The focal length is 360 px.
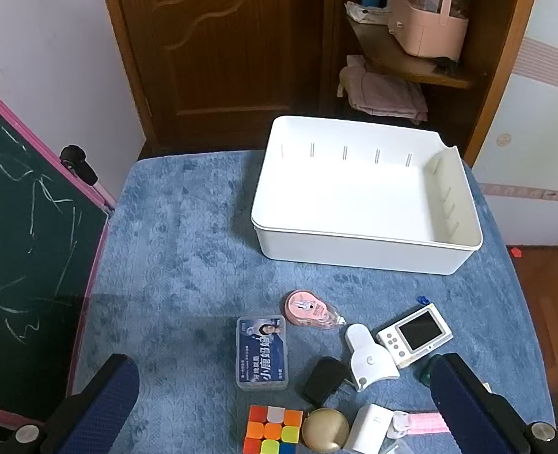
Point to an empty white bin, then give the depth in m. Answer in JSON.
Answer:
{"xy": [367, 200], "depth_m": 0.557}

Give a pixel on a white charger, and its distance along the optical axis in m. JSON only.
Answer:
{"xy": [369, 431], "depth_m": 0.303}

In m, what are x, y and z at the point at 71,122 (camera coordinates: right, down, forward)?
(-0.663, -0.349, 0.965)

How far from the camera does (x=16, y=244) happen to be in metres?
0.473

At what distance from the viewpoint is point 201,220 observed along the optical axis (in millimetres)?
539

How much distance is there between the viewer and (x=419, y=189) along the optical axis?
0.570m

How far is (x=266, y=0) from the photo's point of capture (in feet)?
3.670

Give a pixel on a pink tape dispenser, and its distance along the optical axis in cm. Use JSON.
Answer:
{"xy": [309, 307], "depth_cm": 43.0}

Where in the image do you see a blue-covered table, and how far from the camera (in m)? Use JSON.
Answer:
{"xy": [177, 263], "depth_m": 0.492}

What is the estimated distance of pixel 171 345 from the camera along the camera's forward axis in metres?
0.417

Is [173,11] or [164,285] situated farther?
[173,11]

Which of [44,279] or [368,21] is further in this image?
[368,21]

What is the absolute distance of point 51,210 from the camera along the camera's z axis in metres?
0.565

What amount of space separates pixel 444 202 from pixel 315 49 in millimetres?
1007

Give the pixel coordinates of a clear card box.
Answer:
[261,352]

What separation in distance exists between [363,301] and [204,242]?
0.241 m

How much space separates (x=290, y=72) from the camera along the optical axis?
4.491 feet

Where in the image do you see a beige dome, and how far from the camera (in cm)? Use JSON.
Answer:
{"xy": [325, 431], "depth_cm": 33.1}

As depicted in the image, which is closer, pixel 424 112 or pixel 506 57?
pixel 506 57

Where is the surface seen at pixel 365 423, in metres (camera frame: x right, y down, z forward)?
(0.087, 0.195, 0.310)

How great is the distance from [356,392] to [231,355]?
0.157m

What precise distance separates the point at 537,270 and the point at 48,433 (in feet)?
5.271

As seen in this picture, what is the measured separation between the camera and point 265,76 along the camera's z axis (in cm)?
138.4
